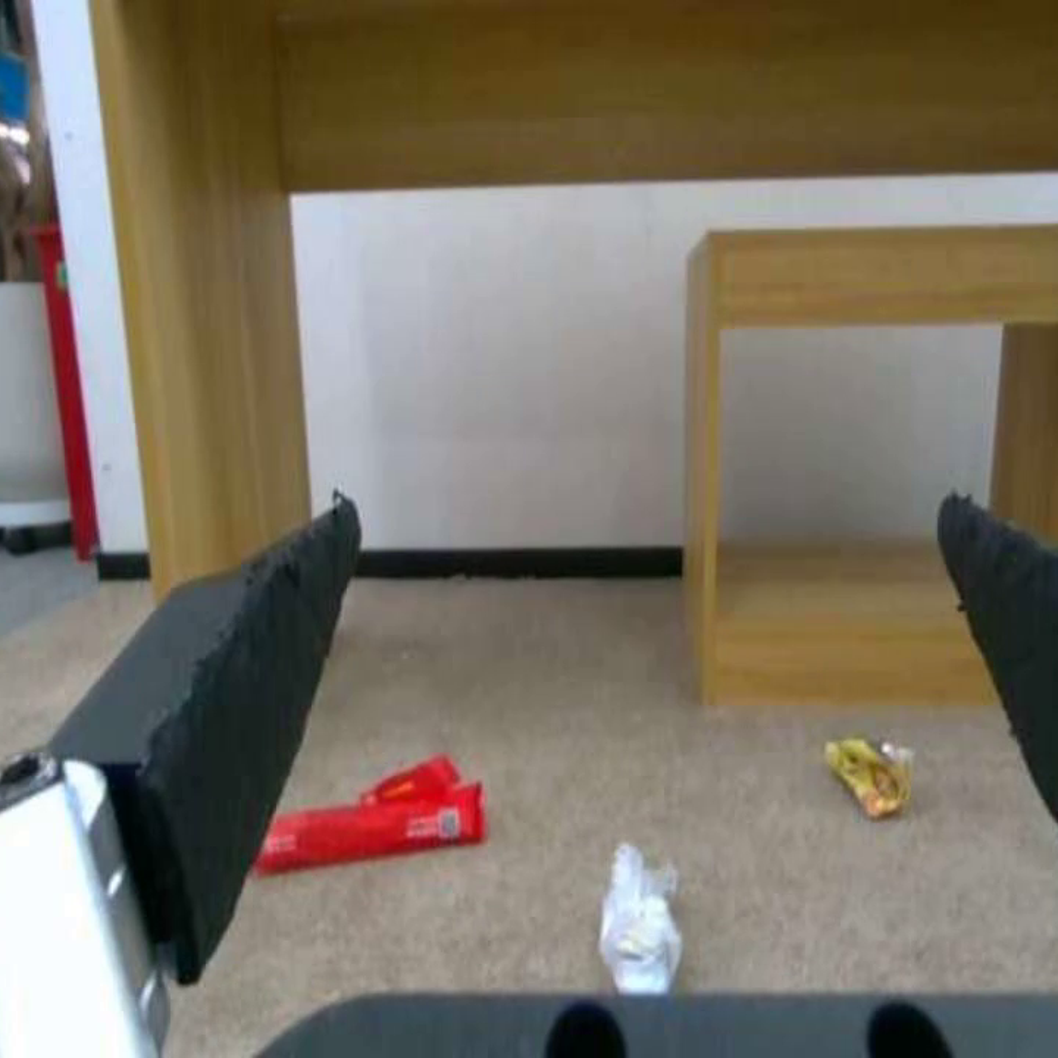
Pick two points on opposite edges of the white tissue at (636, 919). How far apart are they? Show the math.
Real size ~ 6.4 cm
Edges: (600, 919), (675, 919)
Size in the image = 675 - 600 = 75 px
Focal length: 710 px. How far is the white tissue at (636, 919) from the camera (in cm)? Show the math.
Distance from the camera = focal length * real size / size in the image = 710 * 6.4 / 75 = 60.6 cm
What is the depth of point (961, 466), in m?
1.392
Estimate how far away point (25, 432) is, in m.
1.631
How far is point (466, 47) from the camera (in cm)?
101.8
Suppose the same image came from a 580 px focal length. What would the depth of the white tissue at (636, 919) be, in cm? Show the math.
Distance from the camera = focal length * real size / size in the image = 580 * 6.4 / 75 = 49.5 cm
